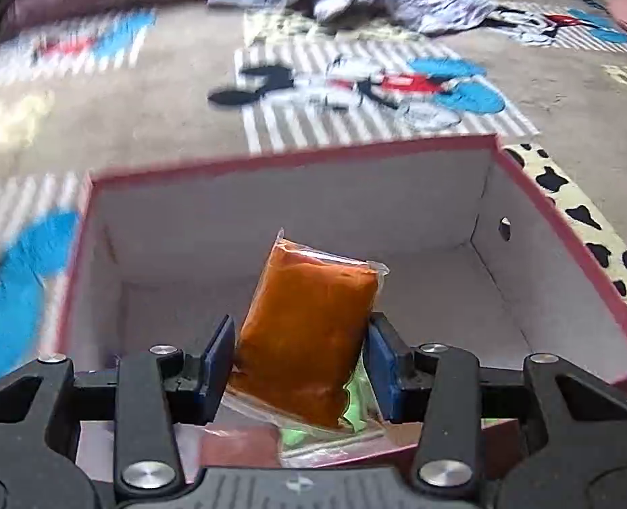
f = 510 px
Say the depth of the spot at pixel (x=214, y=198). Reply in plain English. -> The z-distance from the camera to the spot at pixel (x=214, y=198) is 32.7cm.
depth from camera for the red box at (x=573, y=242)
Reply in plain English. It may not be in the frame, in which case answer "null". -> Along the camera's viewing axis, the red box at (x=573, y=242) is 26.5cm out.
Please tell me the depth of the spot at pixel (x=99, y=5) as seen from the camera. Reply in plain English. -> The distance between the lens and the spot at pixel (x=99, y=5) is 88.0cm.
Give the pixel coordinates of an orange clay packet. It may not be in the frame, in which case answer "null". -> (x=307, y=333)
